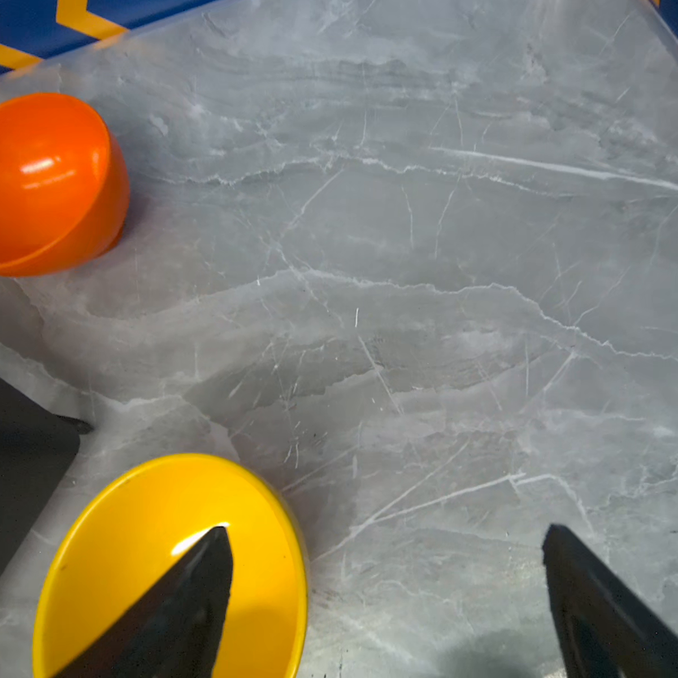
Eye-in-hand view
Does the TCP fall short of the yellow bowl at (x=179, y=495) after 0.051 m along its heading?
yes
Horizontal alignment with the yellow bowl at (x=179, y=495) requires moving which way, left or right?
left
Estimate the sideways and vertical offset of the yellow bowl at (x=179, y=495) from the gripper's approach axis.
0.097 m left / 0.062 m down
